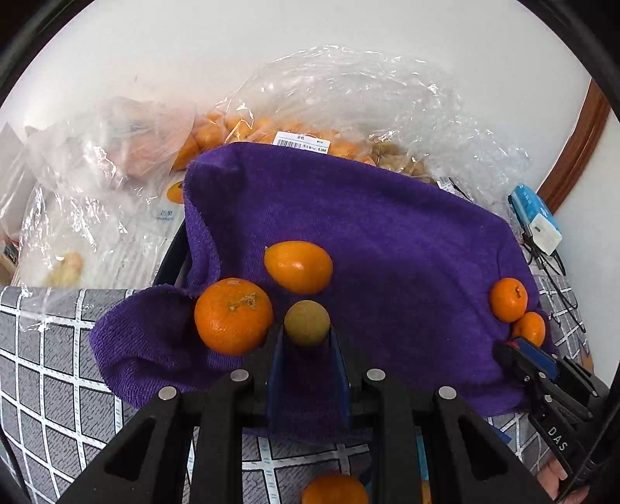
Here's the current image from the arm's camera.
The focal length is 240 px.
distance from camera to the spot at pixel (469, 330)? (Unit: centimeters) Roughly is fine. Number only.
Answer:
16
distance from camera to the spot at pixel (195, 85)? (Unit: centimeters) Roughly is fine. Number only.
Answer:
22
distance from camera to the spot at pixel (400, 103)? (Unit: centimeters) Roughly is fine. Number only.
Answer:
23
distance from camera to the spot at pixel (314, 384)? (Unit: centimeters) Roughly is fine. Number only.
Answer:
12
distance from camera to the spot at pixel (477, 282)? (Unit: centimeters) Roughly is fine. Number only.
Answer:
19
distance from camera to the spot at pixel (326, 172)? (Unit: centimeters) Roughly is fine. Number only.
Answer:
20
Less than 30 cm from the camera: is that where the spot at pixel (448, 356) is? Yes or no?
Answer:
Yes.
